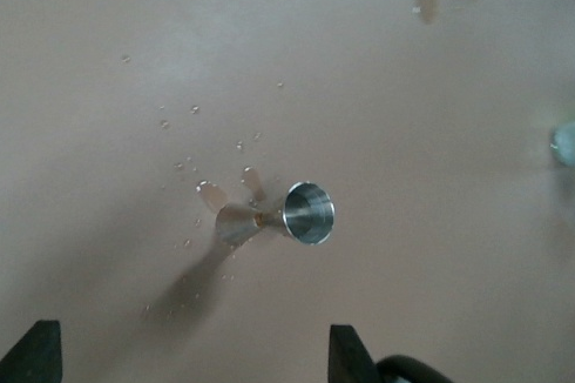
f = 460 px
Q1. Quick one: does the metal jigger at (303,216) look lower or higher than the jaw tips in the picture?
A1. Higher

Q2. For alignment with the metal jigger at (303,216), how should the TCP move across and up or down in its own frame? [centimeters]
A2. right by 7.1, up by 1.4

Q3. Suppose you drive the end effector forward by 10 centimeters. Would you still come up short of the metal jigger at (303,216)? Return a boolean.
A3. True

